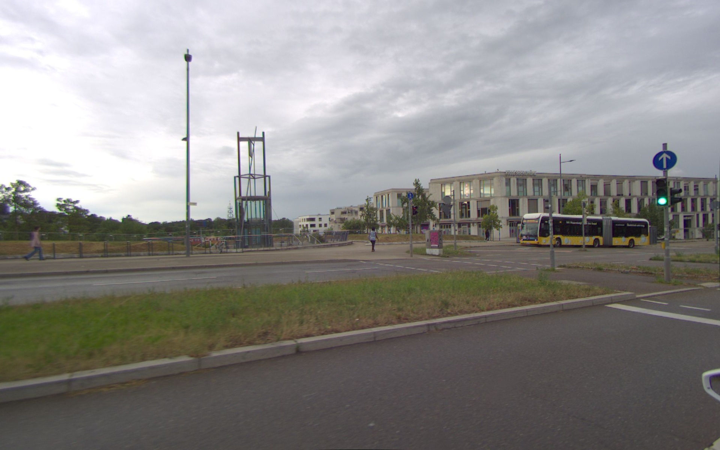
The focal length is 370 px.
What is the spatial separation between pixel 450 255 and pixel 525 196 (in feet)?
205

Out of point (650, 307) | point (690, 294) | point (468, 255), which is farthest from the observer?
point (468, 255)

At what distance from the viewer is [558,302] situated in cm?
717

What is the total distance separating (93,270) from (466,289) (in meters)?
11.6

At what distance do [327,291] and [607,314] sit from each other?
5189 millimetres

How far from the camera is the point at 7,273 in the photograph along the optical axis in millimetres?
10965

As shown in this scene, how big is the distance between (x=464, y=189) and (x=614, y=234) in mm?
36479

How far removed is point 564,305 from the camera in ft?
23.6

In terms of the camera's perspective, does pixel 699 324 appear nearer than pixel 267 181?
Yes

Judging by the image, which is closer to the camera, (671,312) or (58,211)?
(671,312)

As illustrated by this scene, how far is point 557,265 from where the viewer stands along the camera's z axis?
1526cm

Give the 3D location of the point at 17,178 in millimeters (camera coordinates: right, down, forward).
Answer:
(-42169, -5788, 45072)

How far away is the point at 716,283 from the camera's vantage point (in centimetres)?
1075

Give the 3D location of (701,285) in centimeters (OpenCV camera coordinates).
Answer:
(941, 154, 1027)

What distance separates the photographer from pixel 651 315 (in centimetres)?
657

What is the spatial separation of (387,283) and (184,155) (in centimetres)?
1485

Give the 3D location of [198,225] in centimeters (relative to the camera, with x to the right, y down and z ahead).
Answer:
(-1931, -30, 4348)

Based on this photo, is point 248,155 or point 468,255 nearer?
point 468,255

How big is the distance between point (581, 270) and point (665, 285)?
3463mm

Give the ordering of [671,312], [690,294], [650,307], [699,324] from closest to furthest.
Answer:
[699,324] → [671,312] → [650,307] → [690,294]

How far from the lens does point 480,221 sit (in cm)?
6386

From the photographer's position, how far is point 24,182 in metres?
45.7

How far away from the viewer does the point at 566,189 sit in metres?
79.6
